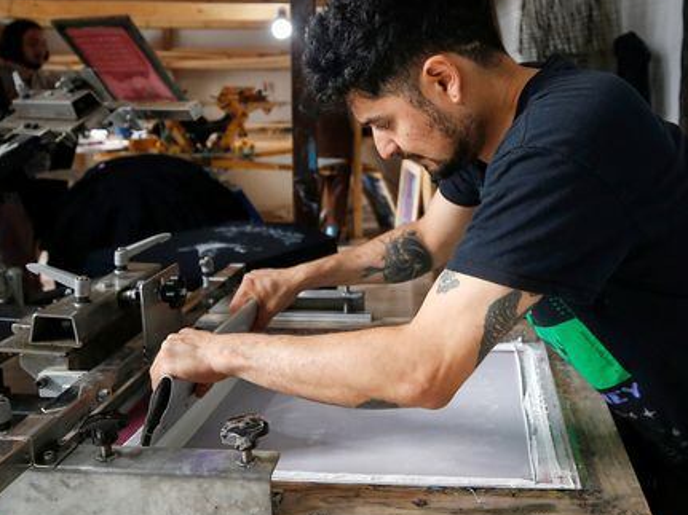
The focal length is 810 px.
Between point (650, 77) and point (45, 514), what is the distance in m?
2.64

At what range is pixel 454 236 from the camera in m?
1.61

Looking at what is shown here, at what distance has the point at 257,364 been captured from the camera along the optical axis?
1.00 m

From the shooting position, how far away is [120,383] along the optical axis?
42.1 inches

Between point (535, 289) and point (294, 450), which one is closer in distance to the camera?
point (535, 289)

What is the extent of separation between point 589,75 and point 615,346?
1.14 ft

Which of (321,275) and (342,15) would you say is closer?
(342,15)

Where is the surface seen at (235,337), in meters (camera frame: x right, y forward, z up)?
(-0.14, 1.03, -0.10)

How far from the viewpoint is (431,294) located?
37.6 inches

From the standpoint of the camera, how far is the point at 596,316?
1.04 m

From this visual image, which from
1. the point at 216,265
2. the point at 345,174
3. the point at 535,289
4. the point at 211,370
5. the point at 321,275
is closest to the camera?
the point at 535,289

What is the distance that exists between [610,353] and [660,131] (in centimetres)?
30

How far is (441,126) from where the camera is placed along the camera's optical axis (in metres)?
1.12

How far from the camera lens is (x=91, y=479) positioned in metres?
0.84

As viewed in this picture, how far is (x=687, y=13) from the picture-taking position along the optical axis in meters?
2.57

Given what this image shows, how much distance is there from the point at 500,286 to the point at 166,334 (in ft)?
1.96

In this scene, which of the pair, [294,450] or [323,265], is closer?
[294,450]

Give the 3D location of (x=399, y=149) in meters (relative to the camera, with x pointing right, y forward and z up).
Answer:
(0.08, 1.17, 0.16)

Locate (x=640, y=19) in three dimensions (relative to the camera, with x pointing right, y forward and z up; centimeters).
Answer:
(109, 299, 87)

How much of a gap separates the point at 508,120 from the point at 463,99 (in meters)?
0.08

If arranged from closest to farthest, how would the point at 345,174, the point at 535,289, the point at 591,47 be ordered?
the point at 535,289
the point at 591,47
the point at 345,174

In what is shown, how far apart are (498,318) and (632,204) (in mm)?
200

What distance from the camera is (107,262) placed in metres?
2.05
